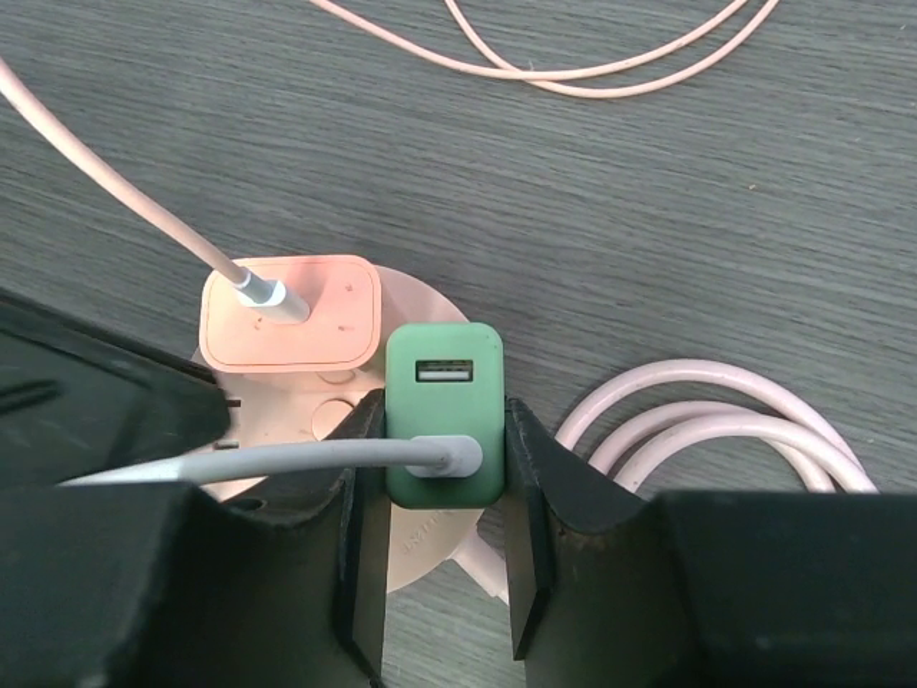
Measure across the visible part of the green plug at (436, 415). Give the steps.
Physical size ≈ 2.5 cm
Endpoints: (386, 415), (503, 415)
Size in the image = 503 − 386 = 117 px
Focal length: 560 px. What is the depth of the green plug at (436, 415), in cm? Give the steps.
Distance from the camera = focal length × physical size ÷ size in the image = 560 × 2.5 ÷ 117 = 12.0 cm
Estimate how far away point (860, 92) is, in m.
0.187
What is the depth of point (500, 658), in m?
0.182
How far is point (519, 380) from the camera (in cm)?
19.3
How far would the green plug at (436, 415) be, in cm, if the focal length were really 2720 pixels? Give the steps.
Distance from the camera = focal length × physical size ÷ size in the image = 2720 × 2.5 ÷ 117 = 58.1 cm
